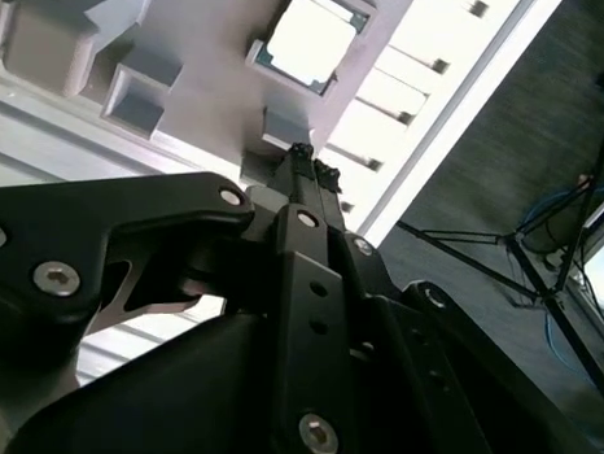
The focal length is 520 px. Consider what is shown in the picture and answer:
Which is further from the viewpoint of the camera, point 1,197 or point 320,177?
point 320,177

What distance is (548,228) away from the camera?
4.441ft

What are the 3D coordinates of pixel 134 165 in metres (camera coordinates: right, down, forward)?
(-0.123, -0.045, 0.370)

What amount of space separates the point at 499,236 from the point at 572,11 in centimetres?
52.5

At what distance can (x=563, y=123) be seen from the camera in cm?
127.2

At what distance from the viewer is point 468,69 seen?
340mm

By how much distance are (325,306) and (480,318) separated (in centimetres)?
162.3

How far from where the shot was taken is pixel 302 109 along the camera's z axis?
34.4cm

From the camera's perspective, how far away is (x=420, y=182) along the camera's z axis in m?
0.385

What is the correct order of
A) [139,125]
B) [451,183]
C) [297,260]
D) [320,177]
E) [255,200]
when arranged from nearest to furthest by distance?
[297,260] < [255,200] < [320,177] < [139,125] < [451,183]

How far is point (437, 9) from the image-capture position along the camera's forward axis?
31.8 centimetres

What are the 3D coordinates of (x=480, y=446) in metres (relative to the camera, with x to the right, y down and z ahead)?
(0.025, 0.031, 0.076)

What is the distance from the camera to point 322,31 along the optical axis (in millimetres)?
301

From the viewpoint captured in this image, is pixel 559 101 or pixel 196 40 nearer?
pixel 196 40

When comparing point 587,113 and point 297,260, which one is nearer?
point 297,260

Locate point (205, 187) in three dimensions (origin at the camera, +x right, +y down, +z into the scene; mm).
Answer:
(-21, -9, 111)

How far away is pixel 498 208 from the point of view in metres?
1.404

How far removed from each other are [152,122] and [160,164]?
55 millimetres

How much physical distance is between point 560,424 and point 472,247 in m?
1.340

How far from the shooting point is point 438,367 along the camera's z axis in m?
0.088

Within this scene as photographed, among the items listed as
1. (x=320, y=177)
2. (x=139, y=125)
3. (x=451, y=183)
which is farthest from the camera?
(x=451, y=183)

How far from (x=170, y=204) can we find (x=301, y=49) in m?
0.232

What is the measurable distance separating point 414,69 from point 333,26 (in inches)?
2.70
